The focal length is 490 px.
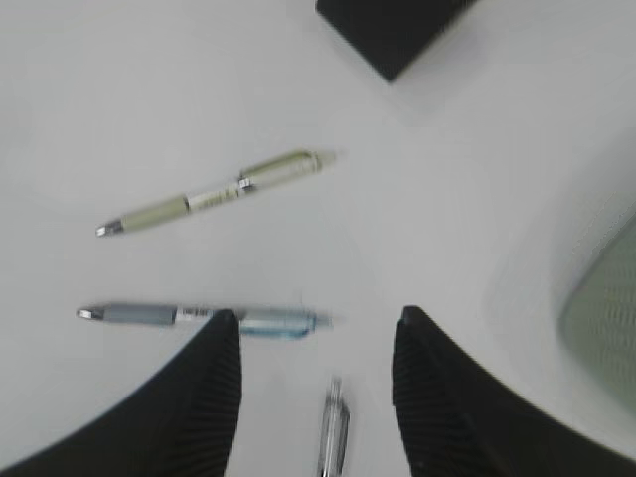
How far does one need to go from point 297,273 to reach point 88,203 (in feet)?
0.435

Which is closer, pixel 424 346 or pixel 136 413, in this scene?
pixel 136 413

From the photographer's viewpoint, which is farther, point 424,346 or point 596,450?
point 424,346

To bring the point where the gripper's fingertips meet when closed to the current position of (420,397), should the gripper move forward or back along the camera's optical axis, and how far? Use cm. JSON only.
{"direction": "back", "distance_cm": 2.5}

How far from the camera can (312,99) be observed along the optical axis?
312 mm

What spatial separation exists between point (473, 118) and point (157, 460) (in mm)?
306

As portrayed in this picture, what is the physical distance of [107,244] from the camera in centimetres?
29.5

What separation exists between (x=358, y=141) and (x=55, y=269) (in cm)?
20.0

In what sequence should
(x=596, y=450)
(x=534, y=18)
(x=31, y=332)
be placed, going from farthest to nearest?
1. (x=534, y=18)
2. (x=31, y=332)
3. (x=596, y=450)

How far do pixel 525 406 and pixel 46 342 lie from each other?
0.292 metres

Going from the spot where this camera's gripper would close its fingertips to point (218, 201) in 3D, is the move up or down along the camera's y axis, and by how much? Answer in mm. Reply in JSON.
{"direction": "up", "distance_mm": 37}

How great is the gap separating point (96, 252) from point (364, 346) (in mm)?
174

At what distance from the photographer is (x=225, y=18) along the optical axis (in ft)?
1.014

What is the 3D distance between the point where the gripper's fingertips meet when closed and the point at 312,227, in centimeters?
18.9

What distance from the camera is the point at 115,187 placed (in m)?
0.296

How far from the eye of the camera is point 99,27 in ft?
0.985

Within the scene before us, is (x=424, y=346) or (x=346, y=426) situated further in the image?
(x=346, y=426)

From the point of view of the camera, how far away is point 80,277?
293 mm

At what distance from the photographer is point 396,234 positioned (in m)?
0.316

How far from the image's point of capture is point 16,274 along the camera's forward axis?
290 millimetres

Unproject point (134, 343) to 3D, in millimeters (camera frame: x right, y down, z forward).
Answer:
(-112, 75, 297)

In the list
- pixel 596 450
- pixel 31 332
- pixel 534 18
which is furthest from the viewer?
pixel 534 18

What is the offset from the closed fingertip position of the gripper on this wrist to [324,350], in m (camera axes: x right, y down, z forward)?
(0.004, 0.057, 0.189)

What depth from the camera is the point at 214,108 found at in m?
0.304

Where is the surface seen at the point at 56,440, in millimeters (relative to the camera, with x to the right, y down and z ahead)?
(-157, 132, 293)

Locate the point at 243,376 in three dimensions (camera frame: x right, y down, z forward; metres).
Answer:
(-0.047, 0.097, 0.304)

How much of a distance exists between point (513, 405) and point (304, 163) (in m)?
0.236
